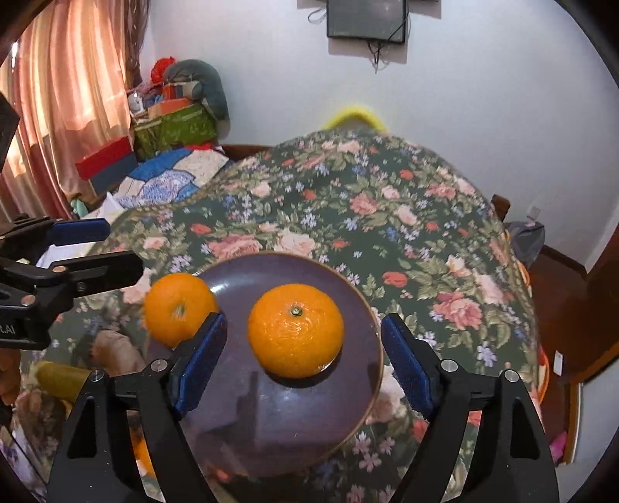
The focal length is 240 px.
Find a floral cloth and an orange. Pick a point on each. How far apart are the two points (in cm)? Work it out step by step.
Floral cloth: pixel (370, 205), depth ~ 36.2 cm
Orange: pixel (295, 325), depth ~ 13.9 cm
Offset across the image ~ 16.6 cm
Depth offset = 36.2 - 13.9 = 22.3 cm
Straight-line distance = sqrt(offset across the image**2 + depth offset**2) = sqrt(16.6**2 + 22.3**2) = 27.8 cm
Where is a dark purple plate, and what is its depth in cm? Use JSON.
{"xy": [254, 423], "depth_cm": 13.8}
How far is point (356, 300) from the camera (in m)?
0.19
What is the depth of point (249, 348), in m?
0.18
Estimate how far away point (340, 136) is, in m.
0.49
